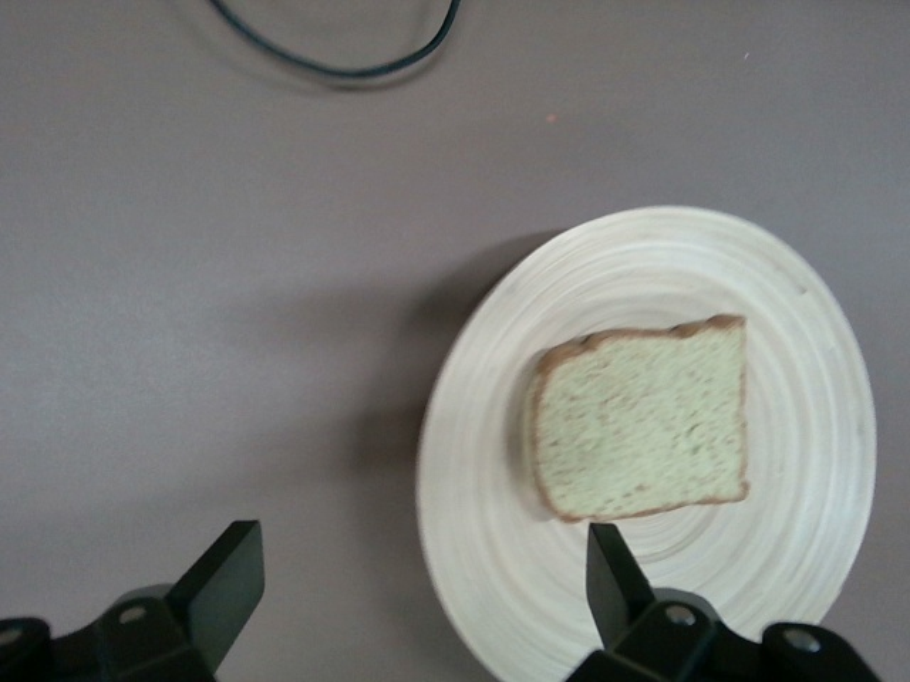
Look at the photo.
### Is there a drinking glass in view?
No, there isn't one.

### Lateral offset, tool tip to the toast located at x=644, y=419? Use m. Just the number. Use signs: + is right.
+0.119

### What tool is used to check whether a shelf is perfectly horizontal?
A spirit level

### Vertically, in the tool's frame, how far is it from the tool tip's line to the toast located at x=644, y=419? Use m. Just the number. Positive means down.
-0.005

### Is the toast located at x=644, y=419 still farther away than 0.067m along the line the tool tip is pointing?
yep

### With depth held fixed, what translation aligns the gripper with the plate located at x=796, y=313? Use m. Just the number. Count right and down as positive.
+0.225, -0.067

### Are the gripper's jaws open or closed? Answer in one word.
Open

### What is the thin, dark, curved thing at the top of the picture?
It looks like a dark cable or cord.

